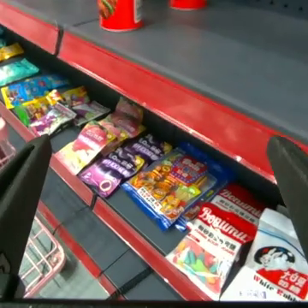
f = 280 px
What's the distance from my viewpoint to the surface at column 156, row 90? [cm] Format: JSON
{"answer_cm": 33.0}
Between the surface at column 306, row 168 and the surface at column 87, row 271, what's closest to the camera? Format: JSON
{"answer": "surface at column 306, row 168"}
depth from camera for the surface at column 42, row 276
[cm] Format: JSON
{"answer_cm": 102.7}
